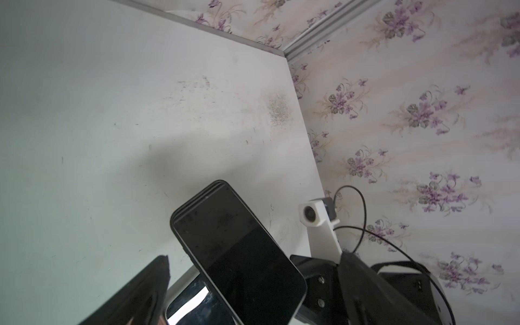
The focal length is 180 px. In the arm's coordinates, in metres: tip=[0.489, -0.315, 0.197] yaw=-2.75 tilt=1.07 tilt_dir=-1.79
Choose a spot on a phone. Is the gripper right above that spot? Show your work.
Phone: at (259, 285)
Going straight down, the gripper lands at: (144, 244)
Offset right in the picture ≈ 0.066 m
Offset up in the picture ≈ -0.031 m
Picture right, in the arm's axes = (cos(yaw), sin(yaw)) = (cos(-2.75), sin(-2.75)) = (-0.924, -0.382)
Picture up, in the arm's axes = (-sin(yaw), cos(yaw)) = (0.382, -0.924)
Move = offset right × picture right + offset up × picture up = 0.066 × (-0.924, -0.382) + (-0.031) × (0.382, -0.924) = (-0.073, 0.003) m
Target = tip + move = (0.489, -0.315) + (-0.073, 0.003) = (0.416, -0.312) m
Distance to move = √((-0.073)² + 0.003²) = 0.073 m
Lined up (within 0.02 m)? 0.073 ≥ 0.02, so no
